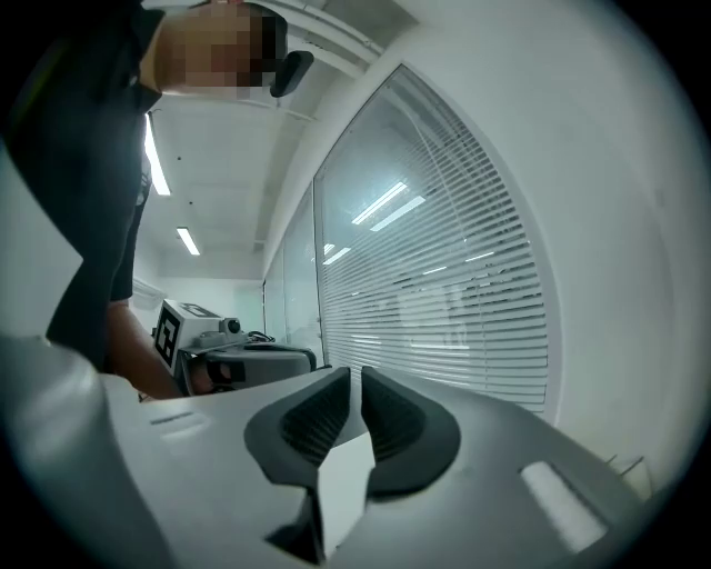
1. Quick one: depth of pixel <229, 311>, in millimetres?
about 3996 millimetres
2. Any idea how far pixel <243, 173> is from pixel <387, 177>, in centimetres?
about 294.9 centimetres
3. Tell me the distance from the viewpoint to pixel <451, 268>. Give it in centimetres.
about 47.2 centimetres
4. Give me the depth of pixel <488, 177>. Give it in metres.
about 0.372 metres
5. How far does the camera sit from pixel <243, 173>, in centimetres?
about 227.0 centimetres
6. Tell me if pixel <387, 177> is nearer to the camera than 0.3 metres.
no
